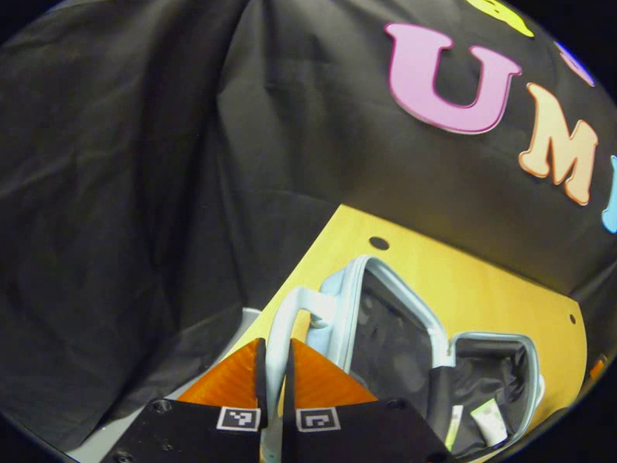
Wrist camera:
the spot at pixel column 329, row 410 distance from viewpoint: 6 cm.
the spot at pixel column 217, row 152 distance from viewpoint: 65 cm.
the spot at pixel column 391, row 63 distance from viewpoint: 44 cm.
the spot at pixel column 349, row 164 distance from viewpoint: 65 cm.
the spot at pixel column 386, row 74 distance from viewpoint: 46 cm.
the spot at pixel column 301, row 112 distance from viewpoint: 60 cm.
